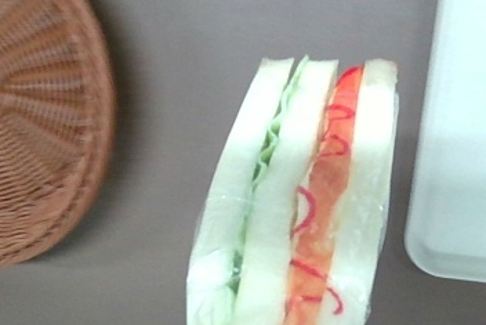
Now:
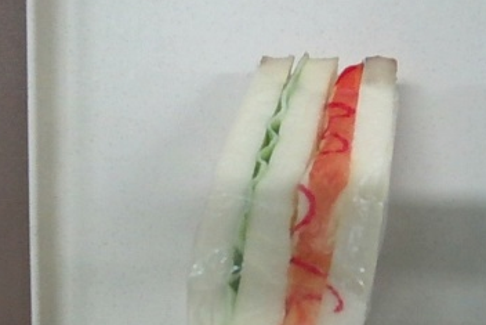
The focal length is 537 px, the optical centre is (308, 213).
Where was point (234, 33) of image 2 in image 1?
out of view
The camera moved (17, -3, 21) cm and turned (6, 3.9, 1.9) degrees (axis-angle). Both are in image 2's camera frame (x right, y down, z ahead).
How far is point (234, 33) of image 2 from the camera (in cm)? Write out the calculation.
In image 1: out of view, so can't triangulate
Depth by eye ≈ 20.9 cm
